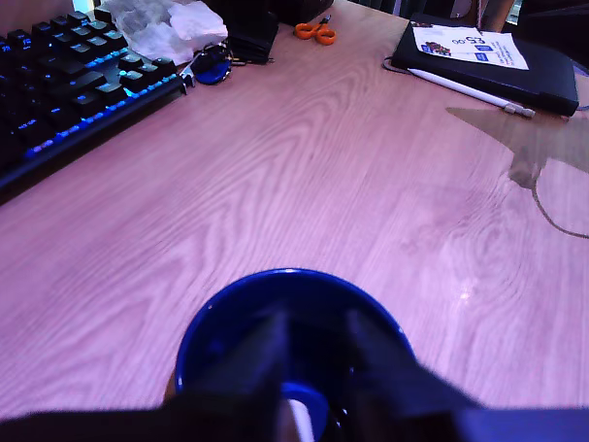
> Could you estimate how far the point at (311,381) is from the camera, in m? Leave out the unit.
0.220
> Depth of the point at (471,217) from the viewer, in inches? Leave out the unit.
14.0
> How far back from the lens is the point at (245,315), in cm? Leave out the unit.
17.9
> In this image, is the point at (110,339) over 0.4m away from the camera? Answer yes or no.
no
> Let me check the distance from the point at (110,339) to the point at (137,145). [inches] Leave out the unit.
7.1
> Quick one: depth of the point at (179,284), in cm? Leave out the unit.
27.7
